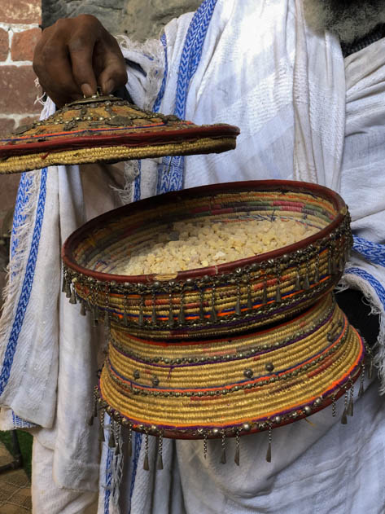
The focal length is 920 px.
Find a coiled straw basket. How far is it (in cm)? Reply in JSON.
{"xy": [219, 315], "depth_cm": 84.4}
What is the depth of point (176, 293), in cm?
83.8
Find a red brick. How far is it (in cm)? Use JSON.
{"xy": [24, 44], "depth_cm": 186.0}
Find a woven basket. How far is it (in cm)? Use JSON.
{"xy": [219, 283], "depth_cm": 83.0}
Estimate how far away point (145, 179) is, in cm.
122.9
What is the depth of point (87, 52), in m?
1.01
